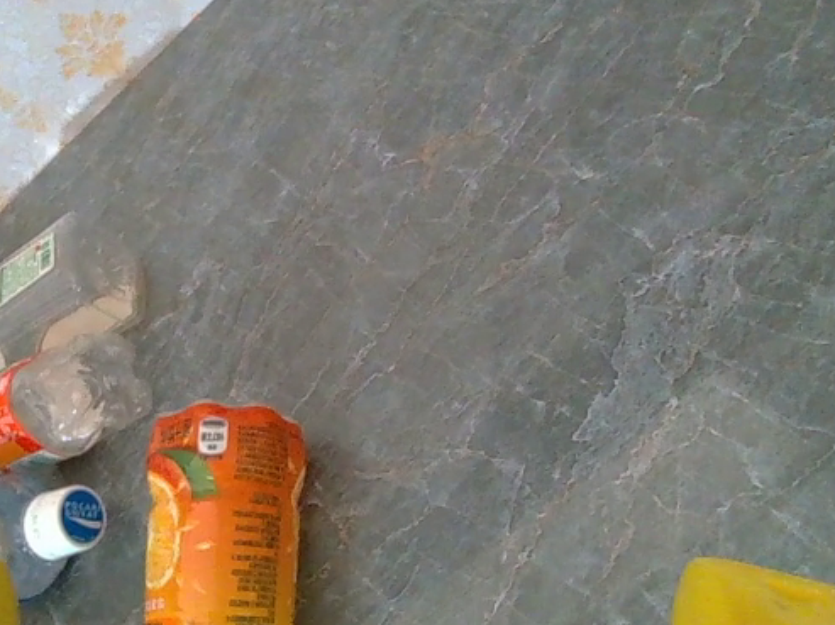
Operator: Looking at the image, does the orange juice bottle at (221, 583) sit to the right of the end effector? True or false?
Robot: False
Operator: How far to go forward till I'm level with the orange juice bottle at (221, 583)? A rough figure will do.
Robot: 4 in
